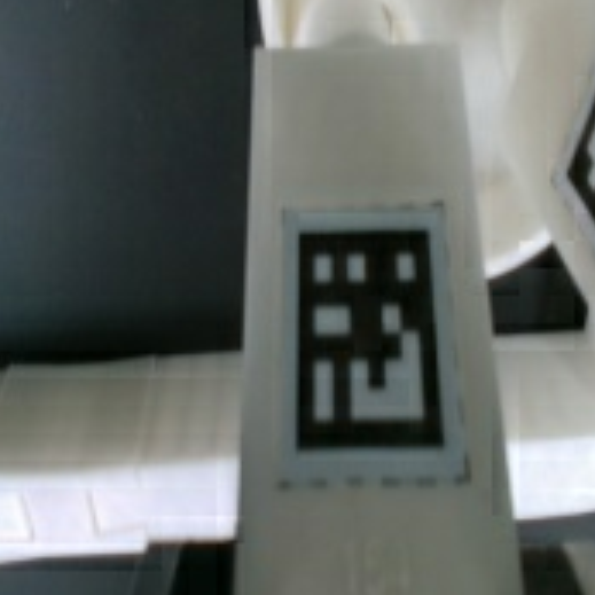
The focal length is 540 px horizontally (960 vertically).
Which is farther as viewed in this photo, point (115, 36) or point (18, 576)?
point (18, 576)

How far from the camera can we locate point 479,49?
154 millimetres

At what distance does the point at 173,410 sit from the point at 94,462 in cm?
2.5

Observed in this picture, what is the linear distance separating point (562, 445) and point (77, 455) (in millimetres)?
151

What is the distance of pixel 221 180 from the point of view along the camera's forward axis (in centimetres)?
17.0

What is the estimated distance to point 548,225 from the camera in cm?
12.2

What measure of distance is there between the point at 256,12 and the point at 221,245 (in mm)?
45

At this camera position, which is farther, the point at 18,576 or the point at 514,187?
the point at 18,576

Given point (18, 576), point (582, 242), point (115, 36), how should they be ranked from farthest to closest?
point (18, 576) > point (115, 36) > point (582, 242)

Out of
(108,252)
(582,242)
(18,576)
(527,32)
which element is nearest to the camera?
(582,242)

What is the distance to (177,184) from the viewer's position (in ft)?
0.559

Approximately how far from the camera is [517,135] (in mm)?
133

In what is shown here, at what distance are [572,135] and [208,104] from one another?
0.099 metres

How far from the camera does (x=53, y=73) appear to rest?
159 mm

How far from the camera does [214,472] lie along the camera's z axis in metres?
0.170

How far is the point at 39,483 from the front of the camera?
0.560 feet

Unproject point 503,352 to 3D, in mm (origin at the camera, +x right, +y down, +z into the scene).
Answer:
(73, 11, 188)

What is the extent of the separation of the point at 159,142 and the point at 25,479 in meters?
0.070

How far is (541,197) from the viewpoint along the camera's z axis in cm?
12.5

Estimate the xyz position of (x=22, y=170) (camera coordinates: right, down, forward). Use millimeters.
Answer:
(-82, -21, 169)

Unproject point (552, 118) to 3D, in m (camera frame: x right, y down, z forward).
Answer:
(0.059, -0.023, 0.123)

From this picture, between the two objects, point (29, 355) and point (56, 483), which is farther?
point (29, 355)

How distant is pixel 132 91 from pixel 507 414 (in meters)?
0.129
